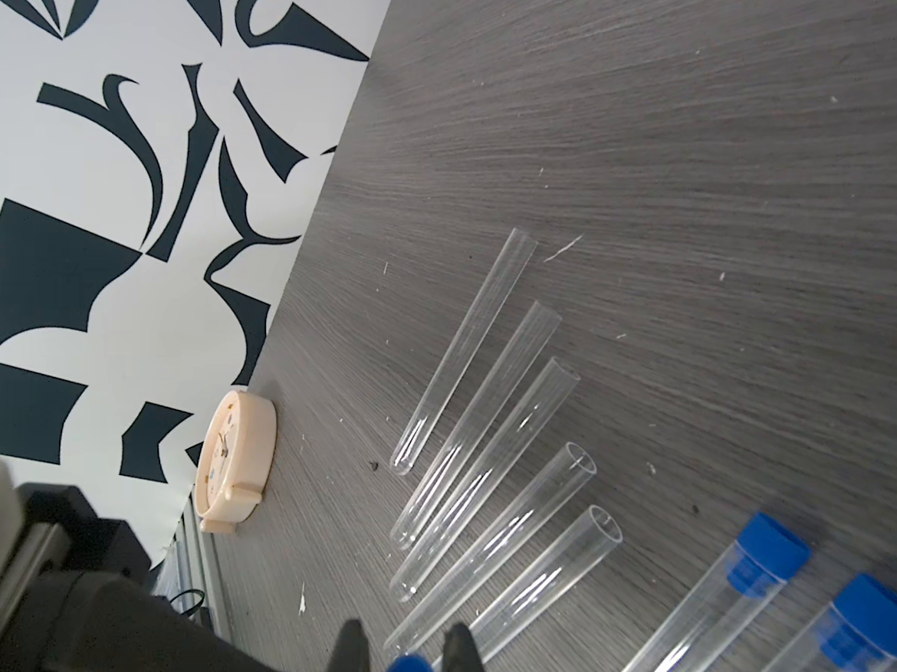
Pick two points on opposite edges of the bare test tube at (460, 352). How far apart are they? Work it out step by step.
Real span ≈ 15.9 cm
Edge pixels: (395, 472), (526, 233)
Span in the image = sqrt((526 - 395)^2 + (472 - 233)^2) = 273 px
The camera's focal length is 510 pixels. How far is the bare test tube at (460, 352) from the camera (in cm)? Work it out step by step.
Distance from the camera = focal length * real span / span in the image = 510 * 15.9 / 273 = 29.7 cm
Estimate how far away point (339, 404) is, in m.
0.427
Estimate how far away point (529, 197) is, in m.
0.297
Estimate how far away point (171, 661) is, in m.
0.116
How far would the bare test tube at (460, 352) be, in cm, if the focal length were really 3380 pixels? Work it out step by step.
Distance from the camera = focal length * real span / span in the image = 3380 * 15.9 / 273 = 196.9 cm
